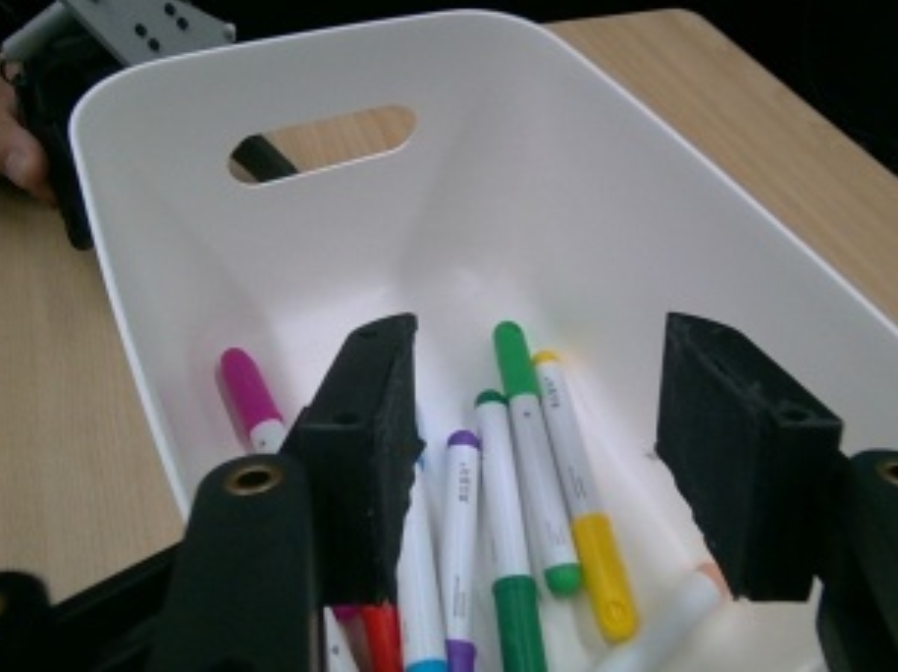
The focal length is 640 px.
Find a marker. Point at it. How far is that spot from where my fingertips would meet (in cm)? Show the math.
Where the fingertips would meet: pixel (535, 355), depth ≈ 11.2 cm
Marker: pixel (534, 461), depth ≈ 28.0 cm
Ahead = object depth − fingertip depth = 28.0 − 11.2 = 16.8 cm
Right of the fingertips ≈ 1.3 cm
Down from the fingertips ≈ 5.6 cm
Total distance = √(ahead² + right² + down²) = √(16.8² + 1.3² + 5.6²) = 17.8 cm
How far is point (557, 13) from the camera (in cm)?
143.3
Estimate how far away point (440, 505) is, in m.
0.272
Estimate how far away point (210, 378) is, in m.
0.289
